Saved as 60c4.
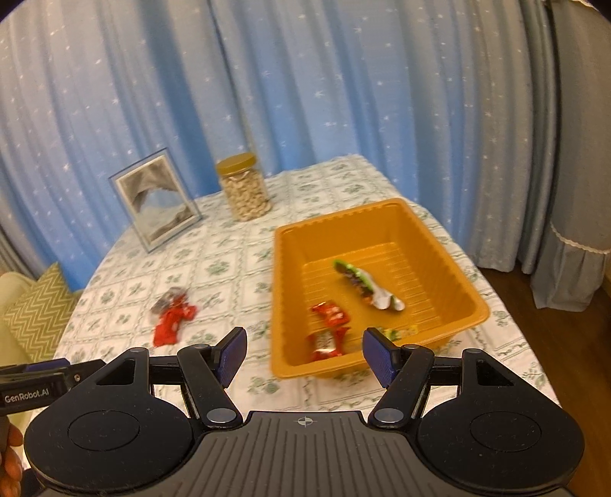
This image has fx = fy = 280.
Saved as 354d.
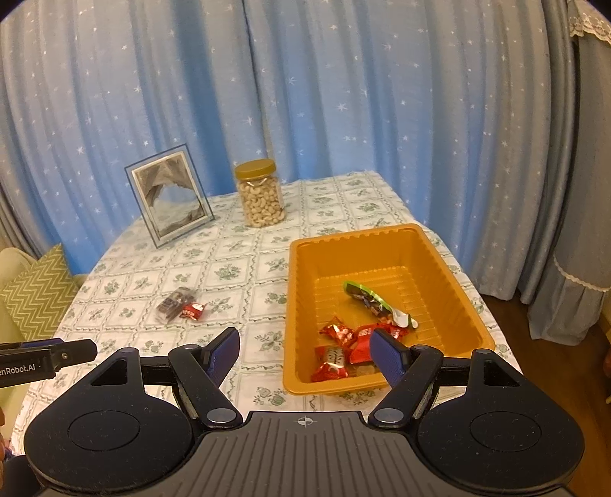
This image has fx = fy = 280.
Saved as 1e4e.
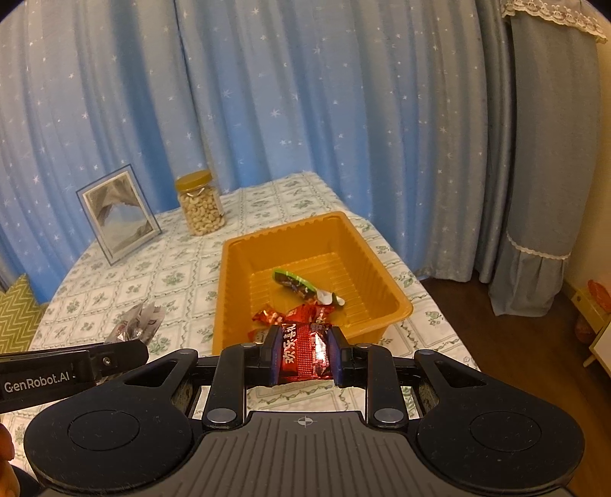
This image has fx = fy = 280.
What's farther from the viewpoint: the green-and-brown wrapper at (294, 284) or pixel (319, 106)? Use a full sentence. Of the green-and-brown wrapper at (294, 284) and pixel (319, 106), the one sitting further away is pixel (319, 106).
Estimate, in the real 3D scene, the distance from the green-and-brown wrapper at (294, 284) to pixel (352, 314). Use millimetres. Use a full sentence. Between the green-and-brown wrapper at (294, 284) and pixel (352, 314), the distance is 94 mm.
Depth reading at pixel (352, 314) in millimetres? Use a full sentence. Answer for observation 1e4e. Seen from the camera, pixel (352, 314) lies at a depth of 382 mm.
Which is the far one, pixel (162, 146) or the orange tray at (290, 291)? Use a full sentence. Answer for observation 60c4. As for pixel (162, 146) and the orange tray at (290, 291), the farther away is pixel (162, 146).
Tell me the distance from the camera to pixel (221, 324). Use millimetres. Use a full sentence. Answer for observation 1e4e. Pixel (221, 324) is at a depth of 320 mm.
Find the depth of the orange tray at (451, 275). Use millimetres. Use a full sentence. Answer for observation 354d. The distance between the lens and the orange tray at (451, 275) is 332 mm.
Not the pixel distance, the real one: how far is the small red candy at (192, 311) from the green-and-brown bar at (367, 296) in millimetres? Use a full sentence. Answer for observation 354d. Taking depth into account, the small red candy at (192, 311) and the green-and-brown bar at (367, 296) are 274 mm apart.
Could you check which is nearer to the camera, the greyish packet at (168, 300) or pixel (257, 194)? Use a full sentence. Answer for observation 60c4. Between the greyish packet at (168, 300) and pixel (257, 194), the one closer to the camera is the greyish packet at (168, 300).
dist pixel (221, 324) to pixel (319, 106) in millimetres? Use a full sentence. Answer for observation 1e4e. The vector from pixel (221, 324) to pixel (319, 106) has a length of 854 mm.
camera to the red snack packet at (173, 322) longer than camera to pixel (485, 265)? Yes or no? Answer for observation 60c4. no
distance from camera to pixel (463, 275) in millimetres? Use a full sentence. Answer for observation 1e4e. From where the picture was taken, pixel (463, 275) is about 1364 mm away.
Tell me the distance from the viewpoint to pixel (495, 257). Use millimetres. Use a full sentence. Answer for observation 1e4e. The scene depth at pixel (495, 257) is 1215 mm.
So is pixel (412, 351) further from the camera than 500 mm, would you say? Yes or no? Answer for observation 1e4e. no
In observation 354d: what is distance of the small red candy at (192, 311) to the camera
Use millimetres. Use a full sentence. The small red candy at (192, 311) has a depth from the camera of 437 mm.
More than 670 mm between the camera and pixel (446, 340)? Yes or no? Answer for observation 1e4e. no
